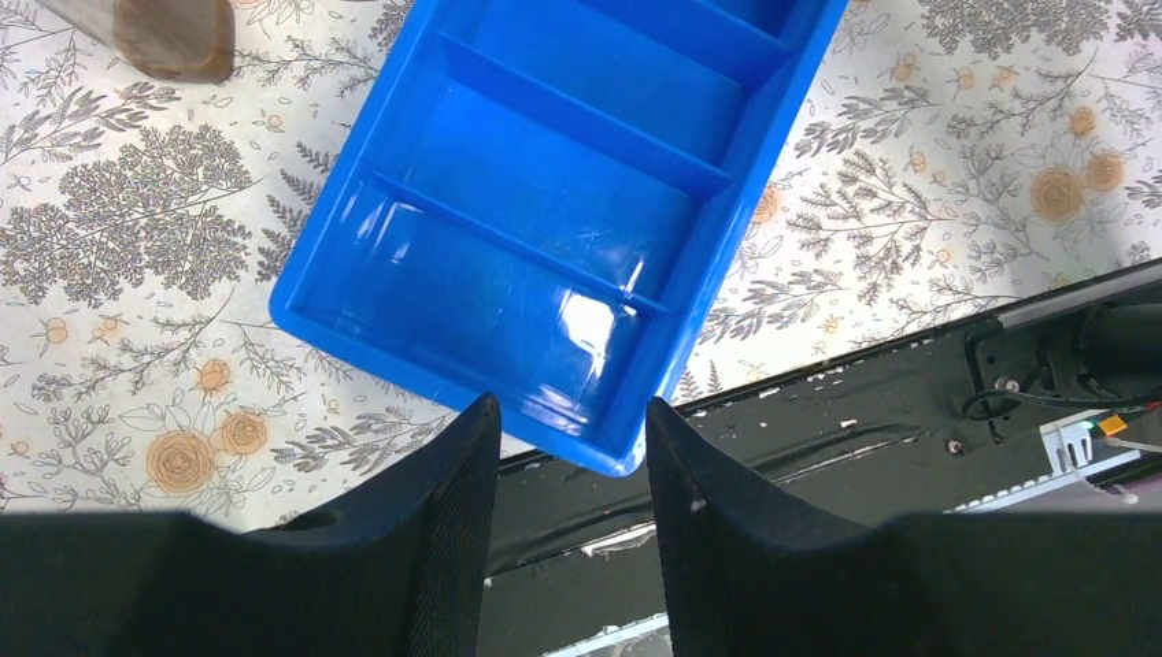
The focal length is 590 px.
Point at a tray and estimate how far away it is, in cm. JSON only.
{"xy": [510, 260], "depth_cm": 37.5}
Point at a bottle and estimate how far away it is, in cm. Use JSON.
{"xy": [171, 34], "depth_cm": 32.0}
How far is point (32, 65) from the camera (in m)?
0.35
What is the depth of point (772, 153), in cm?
31.7
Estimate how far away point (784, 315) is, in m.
0.40
